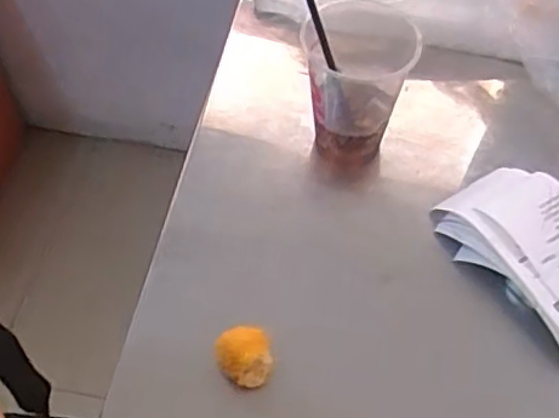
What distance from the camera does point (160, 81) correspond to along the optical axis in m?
1.594

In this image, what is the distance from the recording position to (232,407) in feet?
1.613

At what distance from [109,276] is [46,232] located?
0.616ft

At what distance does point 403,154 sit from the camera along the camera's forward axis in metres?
0.601

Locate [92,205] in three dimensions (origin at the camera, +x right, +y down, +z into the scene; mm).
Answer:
(-456, -8, 1790)

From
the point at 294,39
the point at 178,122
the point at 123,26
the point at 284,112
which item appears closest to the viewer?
the point at 284,112

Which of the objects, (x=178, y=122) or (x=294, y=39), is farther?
(x=178, y=122)

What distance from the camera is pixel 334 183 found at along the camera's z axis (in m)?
0.600

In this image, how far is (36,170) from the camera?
5.930 feet

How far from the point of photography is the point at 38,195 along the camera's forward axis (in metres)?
1.806

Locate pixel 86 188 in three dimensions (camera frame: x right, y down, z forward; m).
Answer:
(-0.470, -0.050, 1.792)

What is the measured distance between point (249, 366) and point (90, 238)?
4.566 ft

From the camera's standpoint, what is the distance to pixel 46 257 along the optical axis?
5.912 ft

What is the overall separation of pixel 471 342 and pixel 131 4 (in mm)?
1149

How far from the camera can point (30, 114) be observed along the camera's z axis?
1819 mm

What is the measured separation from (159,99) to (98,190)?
1.006ft

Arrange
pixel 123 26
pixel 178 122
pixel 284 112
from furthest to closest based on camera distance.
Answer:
pixel 178 122
pixel 123 26
pixel 284 112

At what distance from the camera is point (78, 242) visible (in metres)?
1.792

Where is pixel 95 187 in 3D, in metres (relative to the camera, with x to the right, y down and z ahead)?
(-0.449, -0.053, 1.788)

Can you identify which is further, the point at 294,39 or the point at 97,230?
the point at 97,230

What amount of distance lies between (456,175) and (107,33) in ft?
3.708

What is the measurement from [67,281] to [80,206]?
0.187 m

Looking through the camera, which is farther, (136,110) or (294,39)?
(136,110)
